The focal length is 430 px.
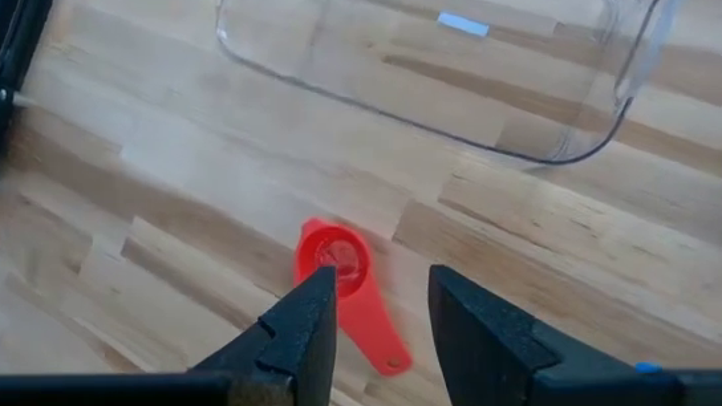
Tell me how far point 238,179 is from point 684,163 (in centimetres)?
34.8

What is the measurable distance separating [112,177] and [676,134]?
496 millimetres

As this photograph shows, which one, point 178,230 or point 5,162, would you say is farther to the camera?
point 5,162

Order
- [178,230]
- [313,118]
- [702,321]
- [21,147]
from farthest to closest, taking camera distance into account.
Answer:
[21,147]
[178,230]
[313,118]
[702,321]

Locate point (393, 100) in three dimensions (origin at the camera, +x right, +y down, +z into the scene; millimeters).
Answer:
(27, -85, 360)

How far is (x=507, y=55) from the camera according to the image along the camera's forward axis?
33.7 cm

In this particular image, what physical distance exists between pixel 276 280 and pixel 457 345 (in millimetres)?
308

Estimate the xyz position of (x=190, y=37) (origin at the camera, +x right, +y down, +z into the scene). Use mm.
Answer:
(-170, -164, 423)

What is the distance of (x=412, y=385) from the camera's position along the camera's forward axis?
0.339 meters

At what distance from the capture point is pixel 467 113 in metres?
0.342

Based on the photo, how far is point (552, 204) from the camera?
320 mm

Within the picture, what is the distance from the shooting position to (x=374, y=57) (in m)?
0.367

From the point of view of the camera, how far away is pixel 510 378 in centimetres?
6.5

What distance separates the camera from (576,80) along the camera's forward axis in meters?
0.322

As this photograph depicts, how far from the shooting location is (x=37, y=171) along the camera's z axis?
1.538ft

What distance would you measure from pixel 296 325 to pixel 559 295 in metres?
0.291

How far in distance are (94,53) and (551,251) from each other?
49.2 centimetres

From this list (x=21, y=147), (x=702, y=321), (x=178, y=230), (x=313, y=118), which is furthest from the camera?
(x=21, y=147)

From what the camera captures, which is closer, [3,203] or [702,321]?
[702,321]

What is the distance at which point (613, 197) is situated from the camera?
309 millimetres

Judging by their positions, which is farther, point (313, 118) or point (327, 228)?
point (313, 118)

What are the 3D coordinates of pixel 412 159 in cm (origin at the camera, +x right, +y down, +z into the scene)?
(4.1, -3.5, 35.2)

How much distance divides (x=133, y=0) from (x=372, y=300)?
0.400 meters
